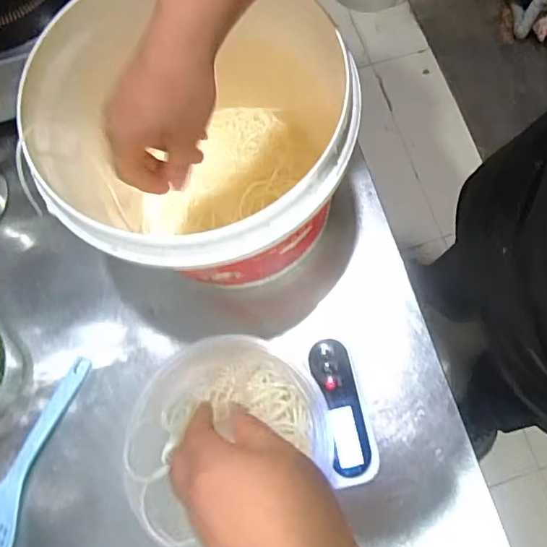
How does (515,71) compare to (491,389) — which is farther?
(515,71)

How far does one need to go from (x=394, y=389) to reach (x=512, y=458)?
2.903 feet

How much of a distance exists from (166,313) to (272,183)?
0.629 ft

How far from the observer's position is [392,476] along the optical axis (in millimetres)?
531

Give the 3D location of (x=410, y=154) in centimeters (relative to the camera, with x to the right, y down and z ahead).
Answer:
(40.5, -35.8, 141.6)

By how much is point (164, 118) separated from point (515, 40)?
150.1cm

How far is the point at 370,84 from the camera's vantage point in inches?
57.94

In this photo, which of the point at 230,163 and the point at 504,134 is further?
the point at 504,134

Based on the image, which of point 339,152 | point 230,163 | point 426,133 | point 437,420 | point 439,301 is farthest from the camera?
point 426,133

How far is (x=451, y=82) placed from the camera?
1.495m

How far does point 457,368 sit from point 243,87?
2.995 feet

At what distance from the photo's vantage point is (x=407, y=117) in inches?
57.15

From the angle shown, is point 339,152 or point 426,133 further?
point 426,133

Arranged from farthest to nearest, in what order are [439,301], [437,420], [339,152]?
[439,301] → [437,420] → [339,152]

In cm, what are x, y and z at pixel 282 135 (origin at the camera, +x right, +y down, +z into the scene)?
(1.4, -17.4, 60.2)

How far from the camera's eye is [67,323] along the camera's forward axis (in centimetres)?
60.7

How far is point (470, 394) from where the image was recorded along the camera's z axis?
1.193m

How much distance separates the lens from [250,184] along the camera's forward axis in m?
0.594

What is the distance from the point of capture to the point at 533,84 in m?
1.442

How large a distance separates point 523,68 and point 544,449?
108.0cm

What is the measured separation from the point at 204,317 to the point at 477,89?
1.292 meters

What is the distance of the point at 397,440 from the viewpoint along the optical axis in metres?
0.542

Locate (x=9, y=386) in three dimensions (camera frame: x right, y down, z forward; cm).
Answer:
(-28.2, 11.4, 59.9)
